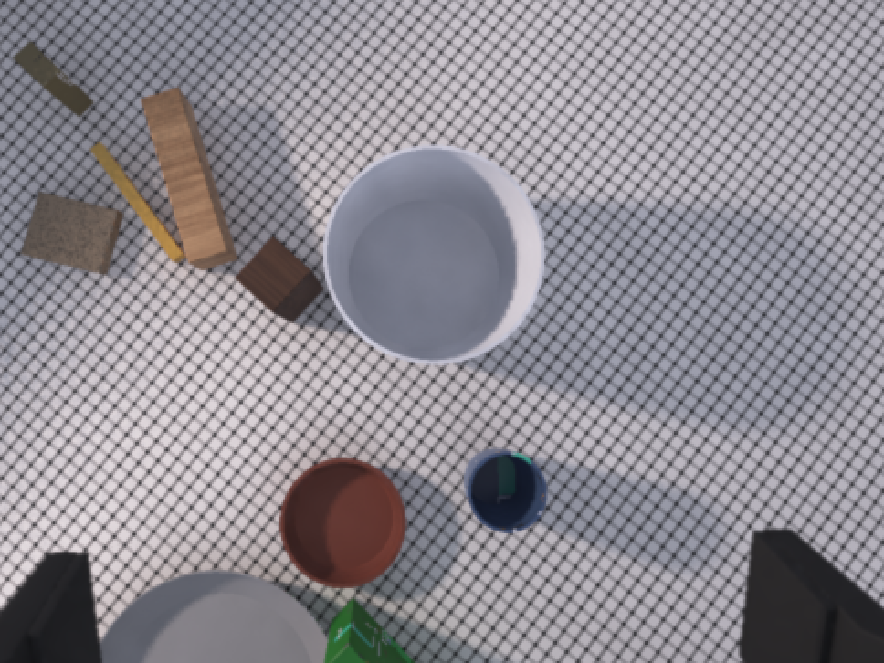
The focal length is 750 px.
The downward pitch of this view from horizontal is 84°.
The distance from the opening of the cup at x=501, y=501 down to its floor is 58 mm.
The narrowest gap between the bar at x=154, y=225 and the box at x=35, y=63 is 29 mm.
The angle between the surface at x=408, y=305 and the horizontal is 0°.
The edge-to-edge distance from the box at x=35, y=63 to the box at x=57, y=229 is 60 mm.
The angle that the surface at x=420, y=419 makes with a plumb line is 90°.
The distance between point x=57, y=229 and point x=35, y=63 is 111 mm.
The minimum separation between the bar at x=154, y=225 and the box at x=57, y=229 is 9 mm.
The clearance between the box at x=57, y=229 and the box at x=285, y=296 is 110 mm.
